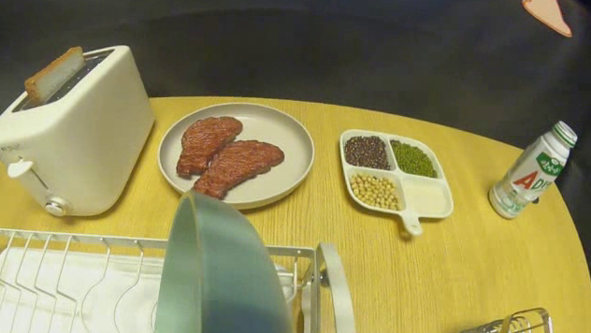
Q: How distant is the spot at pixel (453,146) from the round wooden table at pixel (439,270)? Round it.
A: roughly 31 centimeters
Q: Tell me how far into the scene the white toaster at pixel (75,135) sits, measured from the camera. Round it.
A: roughly 25 centimeters
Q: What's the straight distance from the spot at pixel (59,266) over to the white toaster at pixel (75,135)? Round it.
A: roughly 17 centimeters
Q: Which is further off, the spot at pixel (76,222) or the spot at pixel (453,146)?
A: the spot at pixel (453,146)
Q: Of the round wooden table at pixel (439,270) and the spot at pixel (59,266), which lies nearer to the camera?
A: the spot at pixel (59,266)
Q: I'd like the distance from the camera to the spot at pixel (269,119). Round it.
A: roughly 47 centimeters
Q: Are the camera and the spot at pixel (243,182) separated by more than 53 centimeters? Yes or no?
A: no
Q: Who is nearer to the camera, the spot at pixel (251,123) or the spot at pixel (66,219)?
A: the spot at pixel (66,219)
